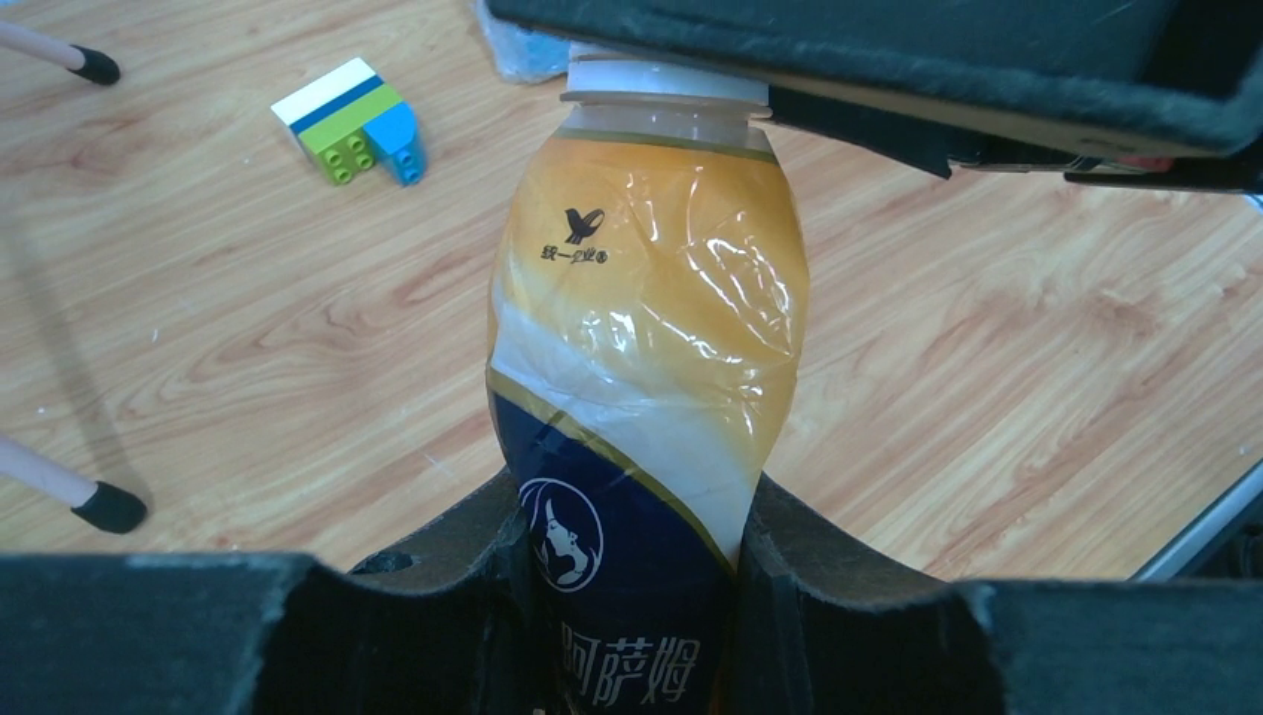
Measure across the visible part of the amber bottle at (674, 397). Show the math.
Real span: about 4.1 cm
Opposite edges: (486, 369), (785, 415)
Apparent span = sqrt((785 - 486)^2 + (415 - 369)^2) = 303 px
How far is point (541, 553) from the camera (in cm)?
8.8
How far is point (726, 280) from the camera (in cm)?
7.9
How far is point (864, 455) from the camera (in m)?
0.368
